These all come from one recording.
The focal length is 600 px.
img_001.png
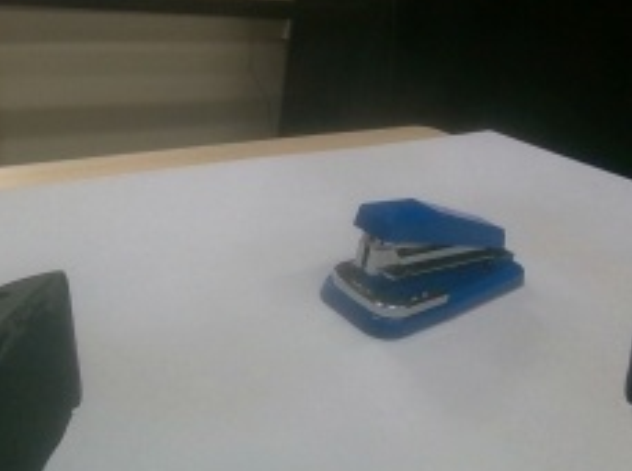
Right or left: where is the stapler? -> right
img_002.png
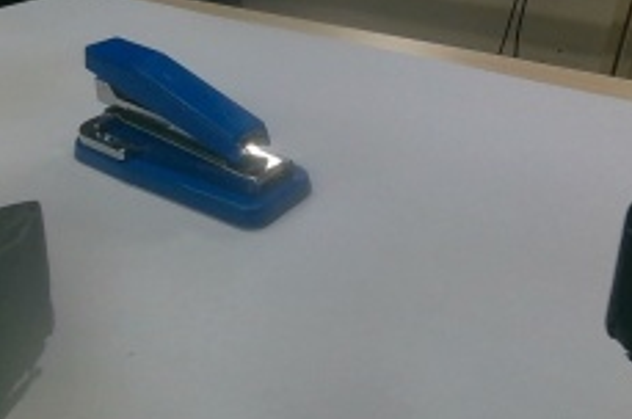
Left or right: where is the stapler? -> left
